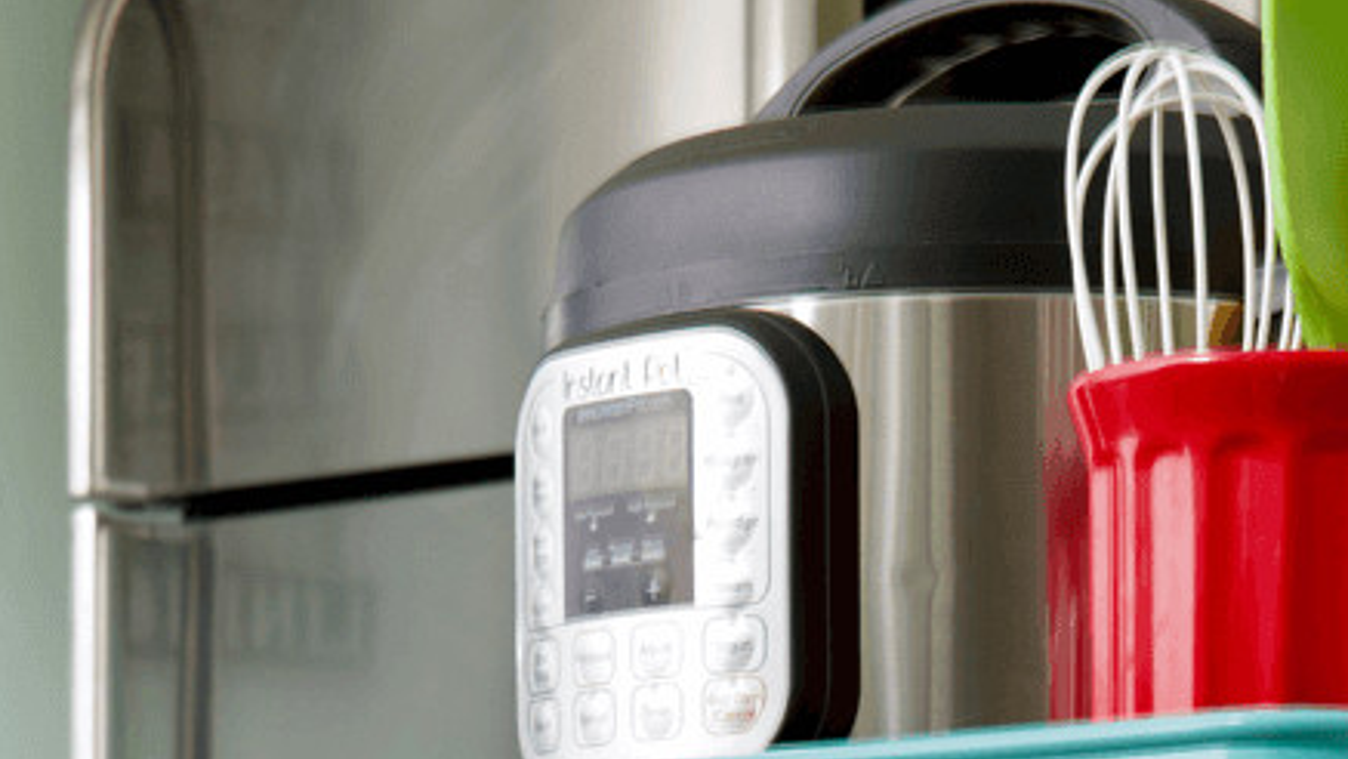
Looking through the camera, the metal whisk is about 1.42 m away.
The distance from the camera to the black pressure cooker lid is 1.49 m.
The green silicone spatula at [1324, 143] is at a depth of 1.38 m.
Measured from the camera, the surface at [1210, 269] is 1.51 m away.
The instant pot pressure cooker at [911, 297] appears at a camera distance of 1.49 m.
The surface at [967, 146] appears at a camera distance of 1.49 m.
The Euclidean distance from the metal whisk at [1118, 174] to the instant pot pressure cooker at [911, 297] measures 0.10 m.
